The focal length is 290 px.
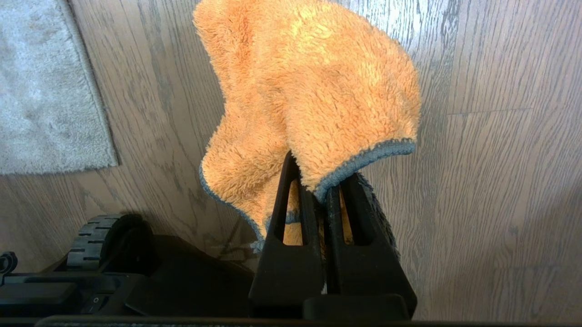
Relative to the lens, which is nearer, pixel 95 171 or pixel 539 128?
pixel 539 128

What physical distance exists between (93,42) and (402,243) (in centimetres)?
60.8

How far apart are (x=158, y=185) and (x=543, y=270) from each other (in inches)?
29.79

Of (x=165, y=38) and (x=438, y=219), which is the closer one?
(x=165, y=38)

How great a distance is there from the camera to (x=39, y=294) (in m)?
0.340

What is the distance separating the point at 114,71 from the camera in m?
0.438

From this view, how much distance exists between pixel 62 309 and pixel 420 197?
53.1 centimetres

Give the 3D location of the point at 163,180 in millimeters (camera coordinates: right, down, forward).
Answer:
(-216, 39, 508)

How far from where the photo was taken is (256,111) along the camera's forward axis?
15.1 centimetres

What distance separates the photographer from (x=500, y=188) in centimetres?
49.2

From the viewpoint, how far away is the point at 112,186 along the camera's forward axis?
0.518 metres

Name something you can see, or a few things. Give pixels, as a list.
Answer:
- cloth (313, 91)

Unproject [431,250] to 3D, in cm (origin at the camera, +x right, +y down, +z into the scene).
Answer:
(27.7, 17.7, 54.9)

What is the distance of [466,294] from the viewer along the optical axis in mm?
587

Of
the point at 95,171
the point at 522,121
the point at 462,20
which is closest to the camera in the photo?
the point at 462,20

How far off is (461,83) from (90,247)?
60.3 cm

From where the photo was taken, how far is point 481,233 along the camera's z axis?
52.9 centimetres

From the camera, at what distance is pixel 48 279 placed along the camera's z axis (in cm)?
36.8
